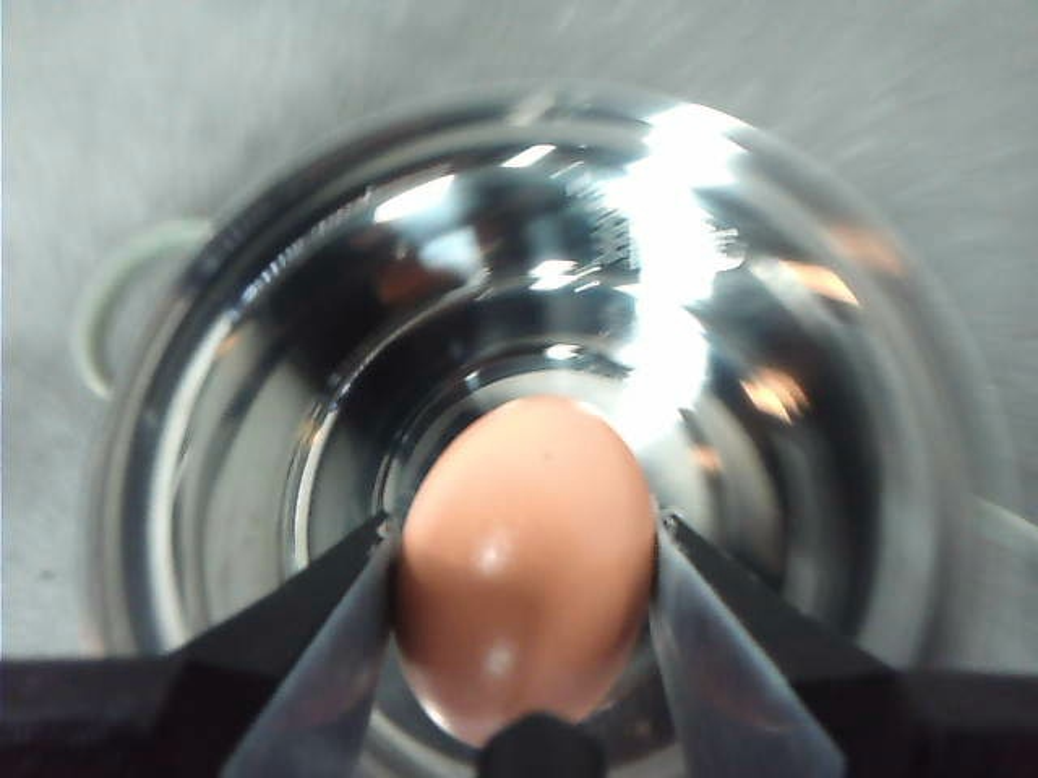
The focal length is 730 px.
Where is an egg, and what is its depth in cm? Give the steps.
Pixel: (527, 568)
Edge pixels: (399, 562), (650, 582)
Size in pixels = √((650 − 399)² + (582 − 562)²) = 252 px
Physical size ≈ 3.9 cm
Distance from the camera = focal length × physical size ÷ size in pixels = 730 × 3.9 ÷ 252 = 11.3 cm
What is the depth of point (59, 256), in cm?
40.0
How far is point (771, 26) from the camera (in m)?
0.40
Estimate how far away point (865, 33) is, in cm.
39.3
